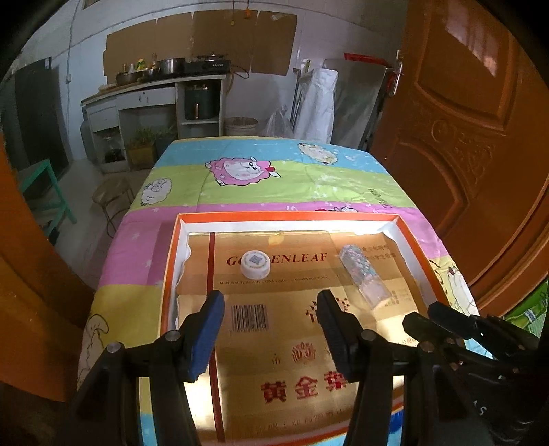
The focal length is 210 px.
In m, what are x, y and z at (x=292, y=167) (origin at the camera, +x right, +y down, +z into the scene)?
(0.039, -0.136, 0.382)

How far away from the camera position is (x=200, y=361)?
0.072 m

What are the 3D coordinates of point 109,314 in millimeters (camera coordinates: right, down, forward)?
(-163, 76, 156)

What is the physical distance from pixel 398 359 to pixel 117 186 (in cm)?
125.6

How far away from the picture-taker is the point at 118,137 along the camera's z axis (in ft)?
4.121

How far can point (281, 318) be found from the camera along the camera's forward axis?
18.2 cm

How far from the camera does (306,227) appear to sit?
0.861 ft

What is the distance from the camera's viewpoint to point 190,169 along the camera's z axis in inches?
13.72

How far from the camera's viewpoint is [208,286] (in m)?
0.196

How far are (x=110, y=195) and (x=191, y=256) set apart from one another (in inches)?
40.31

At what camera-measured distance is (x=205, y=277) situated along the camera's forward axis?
20.4 cm

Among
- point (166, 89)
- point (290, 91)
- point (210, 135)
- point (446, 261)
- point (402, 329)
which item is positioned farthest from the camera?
point (290, 91)

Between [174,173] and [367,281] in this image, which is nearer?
[367,281]

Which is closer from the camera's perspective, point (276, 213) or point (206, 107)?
point (276, 213)

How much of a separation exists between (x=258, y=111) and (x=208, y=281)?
6.273 feet

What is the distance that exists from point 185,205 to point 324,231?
0.645 ft

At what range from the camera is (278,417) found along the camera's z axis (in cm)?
12.5

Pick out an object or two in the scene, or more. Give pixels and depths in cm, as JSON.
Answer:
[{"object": "orange-rimmed tray", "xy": [412, 240], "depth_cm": 24.6}, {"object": "white bottle cap", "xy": [255, 263], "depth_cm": 20.8}, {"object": "patterned stick-shaped box", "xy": [364, 278], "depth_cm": 20.3}]
